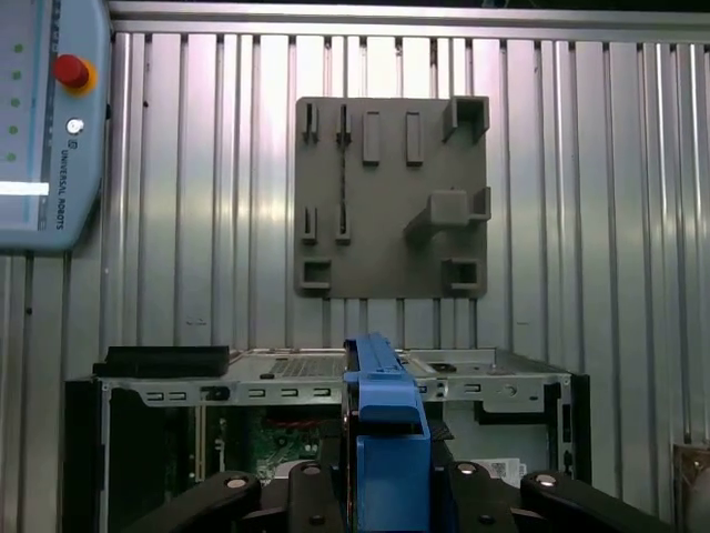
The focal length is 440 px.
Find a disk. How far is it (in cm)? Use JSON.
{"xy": [377, 379], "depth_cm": 14.6}
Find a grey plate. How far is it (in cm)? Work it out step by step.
Position in the image: (388, 200)
Edge pixels: (392, 98), (392, 298)
Apparent span = 298 - 98 = 200 px
Physical span ~ 21.8 cm
Depth = focal length * physical span / apparent span = 440 * 21.8 / 200 = 48.0 cm
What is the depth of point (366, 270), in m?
0.472
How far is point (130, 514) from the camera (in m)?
0.330
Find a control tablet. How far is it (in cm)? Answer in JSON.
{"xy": [50, 123], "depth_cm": 44.2}
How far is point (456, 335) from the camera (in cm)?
47.8
